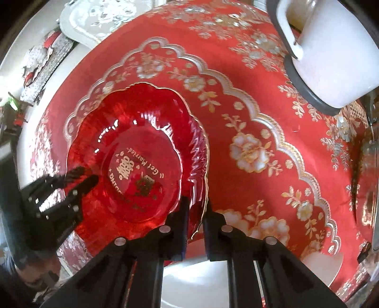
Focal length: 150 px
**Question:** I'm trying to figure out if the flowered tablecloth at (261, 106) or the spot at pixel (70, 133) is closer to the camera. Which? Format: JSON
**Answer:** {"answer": "flowered tablecloth at (261, 106)"}

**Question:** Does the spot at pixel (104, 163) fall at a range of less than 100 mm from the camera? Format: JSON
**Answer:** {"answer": false}

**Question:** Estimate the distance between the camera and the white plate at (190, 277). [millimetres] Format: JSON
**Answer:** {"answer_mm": 163}

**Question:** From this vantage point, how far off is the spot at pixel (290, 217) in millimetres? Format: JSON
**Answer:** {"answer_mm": 156}

